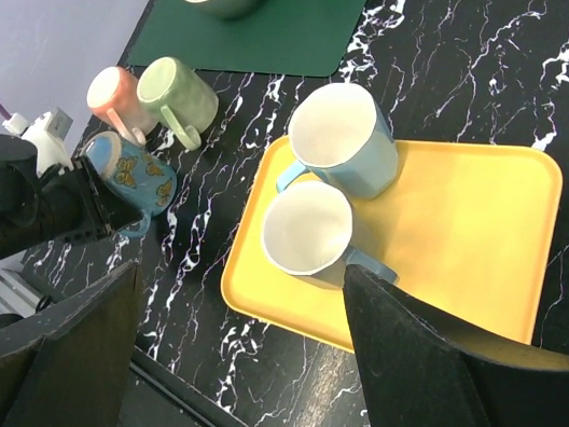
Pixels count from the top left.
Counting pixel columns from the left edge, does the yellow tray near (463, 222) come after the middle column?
yes

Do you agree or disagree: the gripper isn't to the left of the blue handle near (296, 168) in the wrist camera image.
disagree

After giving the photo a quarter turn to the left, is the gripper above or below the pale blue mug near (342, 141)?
below

